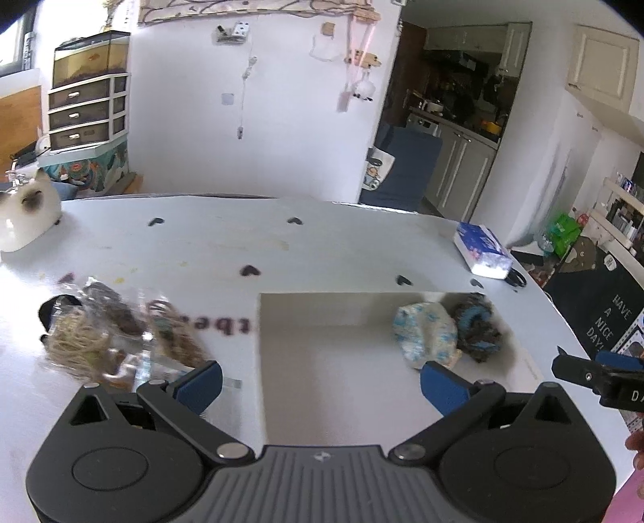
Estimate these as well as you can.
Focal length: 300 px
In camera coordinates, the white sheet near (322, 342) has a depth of 34 cm.
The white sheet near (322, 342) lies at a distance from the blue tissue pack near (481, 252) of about 36 cm.
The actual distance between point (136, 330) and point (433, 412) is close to 33 cm.
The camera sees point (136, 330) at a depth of 29 cm.
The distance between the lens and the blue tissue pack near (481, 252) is 49 cm.
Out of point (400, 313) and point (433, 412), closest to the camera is point (433, 412).
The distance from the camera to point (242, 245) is 46 cm.
